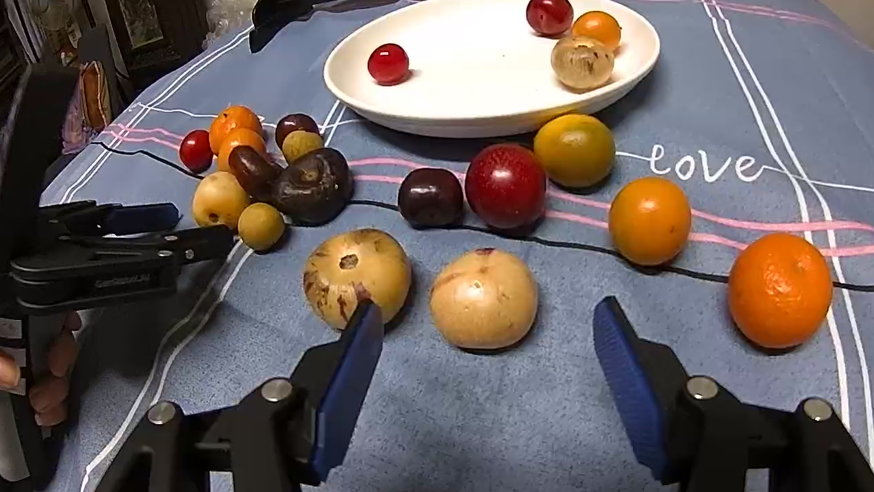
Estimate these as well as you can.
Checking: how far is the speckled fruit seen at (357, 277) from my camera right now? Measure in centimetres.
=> The camera is 15.5 centimetres from the speckled fruit seen at (357, 277).
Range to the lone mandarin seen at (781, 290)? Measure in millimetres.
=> I'd estimate 122 millimetres.
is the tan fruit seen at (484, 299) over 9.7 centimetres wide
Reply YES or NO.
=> NO
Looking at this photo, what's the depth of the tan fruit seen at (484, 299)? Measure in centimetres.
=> That's 14.5 centimetres.
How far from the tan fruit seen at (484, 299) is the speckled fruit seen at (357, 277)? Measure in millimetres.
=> About 50 millimetres.
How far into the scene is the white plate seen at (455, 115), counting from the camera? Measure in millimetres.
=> Roughly 215 millimetres.
